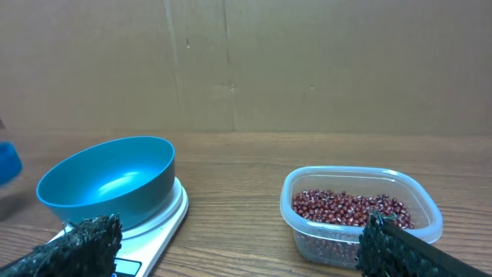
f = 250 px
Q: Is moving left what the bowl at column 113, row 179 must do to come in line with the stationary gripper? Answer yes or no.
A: no
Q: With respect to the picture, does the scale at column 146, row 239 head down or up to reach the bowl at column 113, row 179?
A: up
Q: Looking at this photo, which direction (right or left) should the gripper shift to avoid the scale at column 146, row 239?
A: right
